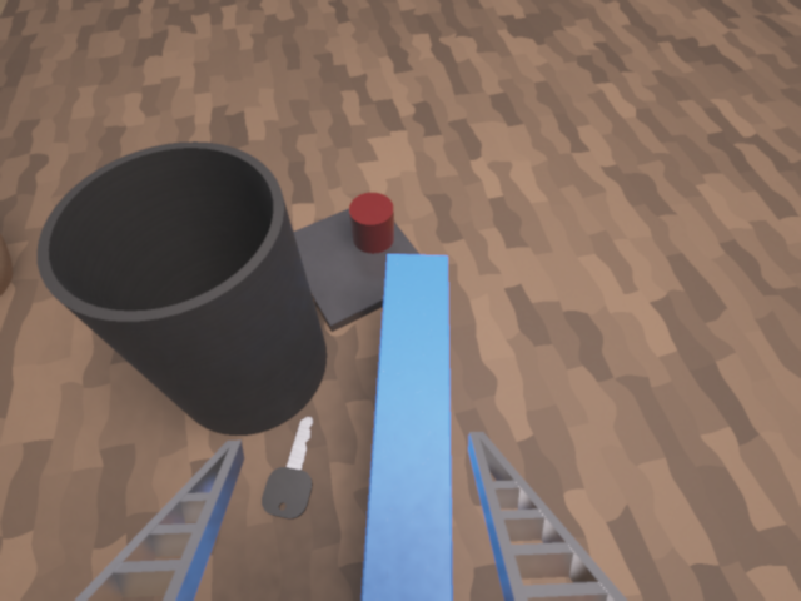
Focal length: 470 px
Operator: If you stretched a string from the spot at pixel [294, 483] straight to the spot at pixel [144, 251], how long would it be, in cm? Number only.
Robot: 15.0
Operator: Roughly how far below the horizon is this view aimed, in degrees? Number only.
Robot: 57
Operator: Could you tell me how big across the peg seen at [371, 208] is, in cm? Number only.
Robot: 3.1
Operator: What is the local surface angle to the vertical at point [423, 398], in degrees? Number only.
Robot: 90
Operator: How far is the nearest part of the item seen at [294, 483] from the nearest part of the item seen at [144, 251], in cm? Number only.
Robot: 0.6
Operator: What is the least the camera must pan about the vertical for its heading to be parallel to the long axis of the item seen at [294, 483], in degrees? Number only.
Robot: 11
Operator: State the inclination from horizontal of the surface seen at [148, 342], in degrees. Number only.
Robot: 90
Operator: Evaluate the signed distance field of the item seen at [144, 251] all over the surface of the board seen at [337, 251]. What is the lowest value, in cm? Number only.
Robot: 0.5
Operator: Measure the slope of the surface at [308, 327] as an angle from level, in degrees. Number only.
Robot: 90
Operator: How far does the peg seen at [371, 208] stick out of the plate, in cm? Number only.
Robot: 3.1
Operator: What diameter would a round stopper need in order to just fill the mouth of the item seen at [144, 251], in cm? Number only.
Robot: 8.9
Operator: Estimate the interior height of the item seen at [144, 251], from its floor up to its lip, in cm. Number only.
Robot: 13.0
